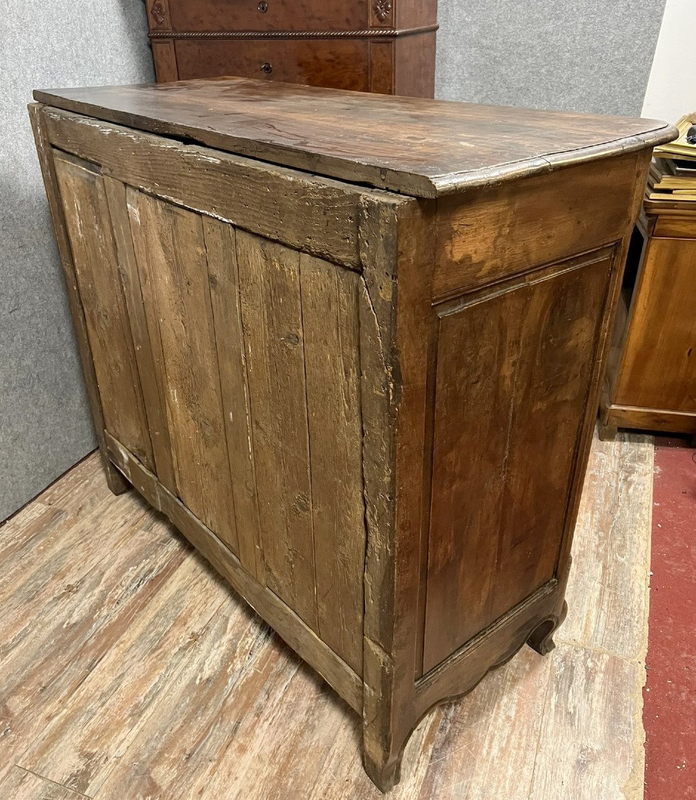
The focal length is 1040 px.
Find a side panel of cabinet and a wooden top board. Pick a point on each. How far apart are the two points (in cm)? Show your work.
Side panel of cabinet: pixel (507, 443), depth ≈ 159.7 cm
Wooden top board: pixel (365, 131), depth ≈ 153.7 cm
Gap in the image plane ≈ 51.6 cm
Depth gap = 159.7 - 153.7 = 6.0 cm
Total distance = √(gap in the image plane² + depth gap²) = √(51.6² + 6.0²) = 51.9 cm
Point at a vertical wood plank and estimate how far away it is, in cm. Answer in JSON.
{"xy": [335, 452], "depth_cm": 153.4}
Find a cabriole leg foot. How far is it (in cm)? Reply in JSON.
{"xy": [546, 633], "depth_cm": 196.8}
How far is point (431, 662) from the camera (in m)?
1.70
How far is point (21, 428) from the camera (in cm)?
235.6
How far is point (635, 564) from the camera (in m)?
2.23
